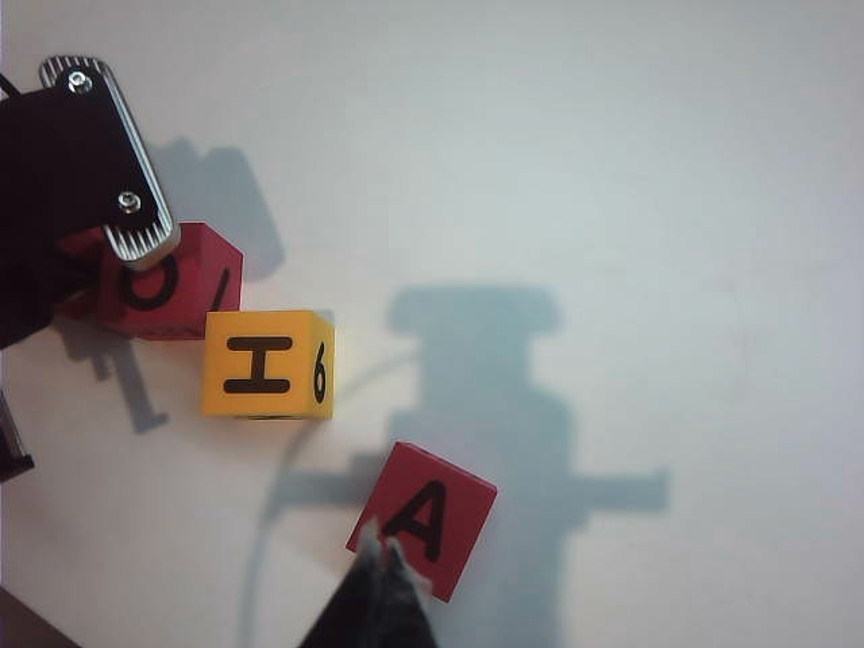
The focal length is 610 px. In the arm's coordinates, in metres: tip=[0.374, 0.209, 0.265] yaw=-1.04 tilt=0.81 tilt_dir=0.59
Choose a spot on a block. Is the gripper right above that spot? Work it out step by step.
Block: pixel (429, 519)
Going straight down, the gripper lands at: (446, 511)
Error right in the image ≈ -0.006 m
Error up in the image ≈ -0.003 m
Image right, in the arm's axes = (cos(yaw), sin(yaw)) = (cos(-1.04), sin(-1.04)) = (0.506, -0.862)
Image up, in the arm's axes = (-sin(yaw), cos(yaw)) = (0.862, 0.506)
Move = error right × image right + error up × image up = -0.006 × (0.506, -0.862) + (-0.003) × (0.862, 0.506) = (-0.006, 0.004) m
New position = tip + move = (0.374, 0.209) + (-0.006, 0.004) = (0.368, 0.213) m
Length of the move = √((-0.006)² + 0.004²) = 0.007 m
Lined up (within 0.02 m)? 0.007 < 0.02, so yes
